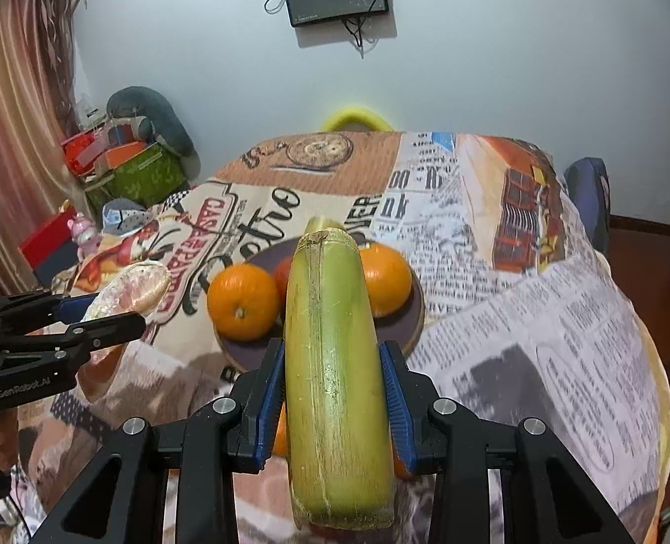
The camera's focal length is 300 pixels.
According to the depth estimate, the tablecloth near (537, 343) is two hundred nineteen millimetres from the camera.
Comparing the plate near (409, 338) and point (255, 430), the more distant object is the plate near (409, 338).
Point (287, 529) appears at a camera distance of one hundred forty-six millimetres.
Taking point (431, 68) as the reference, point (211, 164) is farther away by five hundred thirty-seven millimetres.
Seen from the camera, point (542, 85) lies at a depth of eight hundred seventy-five millimetres.
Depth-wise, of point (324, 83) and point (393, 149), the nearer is point (393, 149).
